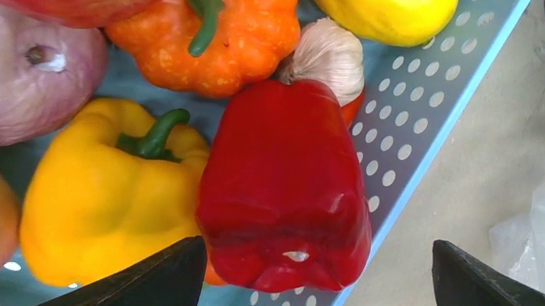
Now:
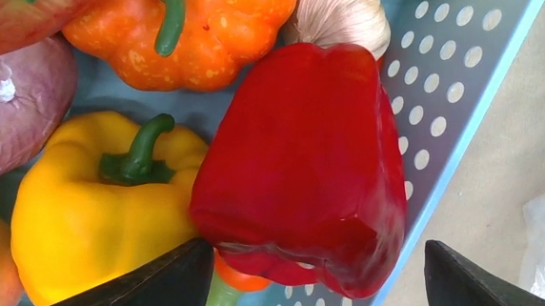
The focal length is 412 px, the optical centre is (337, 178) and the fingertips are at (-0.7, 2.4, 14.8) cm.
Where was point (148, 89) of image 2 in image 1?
[164, 85]
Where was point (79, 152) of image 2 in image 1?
[107, 124]
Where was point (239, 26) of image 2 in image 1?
[252, 49]
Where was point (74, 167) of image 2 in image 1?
[103, 134]
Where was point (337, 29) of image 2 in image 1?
[324, 68]
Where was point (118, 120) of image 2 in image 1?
[137, 109]
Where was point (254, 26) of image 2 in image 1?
[264, 52]
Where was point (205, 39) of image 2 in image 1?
[223, 53]
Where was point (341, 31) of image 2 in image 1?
[326, 71]
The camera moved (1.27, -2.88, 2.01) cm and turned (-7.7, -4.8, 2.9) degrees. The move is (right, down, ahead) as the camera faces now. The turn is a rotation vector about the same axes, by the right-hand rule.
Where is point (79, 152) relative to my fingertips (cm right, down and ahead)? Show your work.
Same point in image 1: (107, 124)
Lens distortion: small
Corrected for the turn = (107, 124) rotated by (7.7, 4.8, -2.9) degrees = (142, 81)
Parallax in y = 81 - 152 = -71 px
Pixels from centre = 81 - 178 = -97 px
Depth = (focal length × move down - pixels from centre × move ahead) / parallax = (412 × (-2.88) - (-97) × 2.01) / (-71) = (-1186.56 - (-194.97)) / (-71) = -991.59 / (-71) = 14.0 cm
Right of the camera = (x - centre x) × depth / focal length = (79 - 337) × 14.0 / 412 = -8.8 cm
Down from the camera = (y - centre y) × depth / focal length = (152 - 178) × 14.0 / 412 = -0.9 cm
Offset = (right, down, depth) - fingertips = (-8.8, -0.9, 14.0) - (-0.7, 2.4, 14.8) = (-8.1, -3.3, -0.8) cm
Between the fingers? no
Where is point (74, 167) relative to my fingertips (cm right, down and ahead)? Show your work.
Same point in image 1: (103, 134)
Lens distortion: small
Corrected for the turn = (103, 134) rotated by (7.7, 4.8, -2.9) degrees = (139, 91)
Parallax in y = 91 - 167 = -76 px
Pixels from centre = 91 - 178 = -87 px
Depth = (focal length × move down - pixels from centre × move ahead) / parallax = (412 × (-2.88) - (-87) × 2.01) / (-76) = (-1186.56 - (-174.87)) / (-76) = -1011.69 / (-76) = 13.3 cm
Right of the camera = (x - centre x) × depth / focal length = (74 - 337) × 13.3 / 412 = -8.5 cm
Down from the camera = (y - centre y) × depth / focal length = (167 - 178) × 13.3 / 412 = -0.4 cm
Offset = (right, down, depth) - fingertips = (-8.5, -0.4, 13.3) - (-0.7, 2.4, 14.8) = (-7.8, -2.8, -1.5) cm
Between the fingers? no
